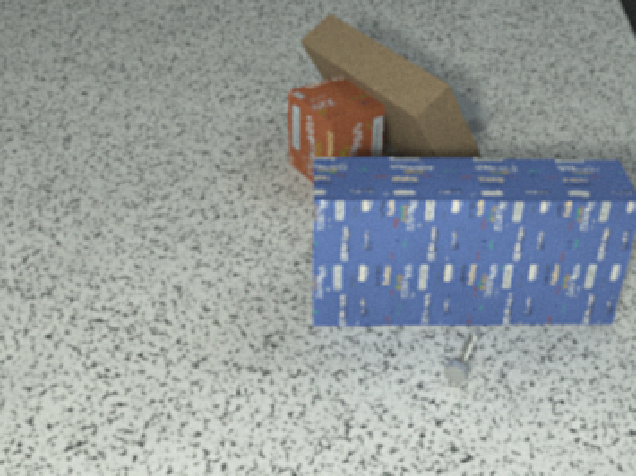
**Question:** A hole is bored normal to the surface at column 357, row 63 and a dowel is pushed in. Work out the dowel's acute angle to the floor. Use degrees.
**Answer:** 59

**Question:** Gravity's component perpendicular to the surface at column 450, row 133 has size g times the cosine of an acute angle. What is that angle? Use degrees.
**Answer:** 90

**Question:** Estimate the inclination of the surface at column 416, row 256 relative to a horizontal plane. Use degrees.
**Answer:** 90

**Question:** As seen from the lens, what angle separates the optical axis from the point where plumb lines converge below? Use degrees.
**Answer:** 52

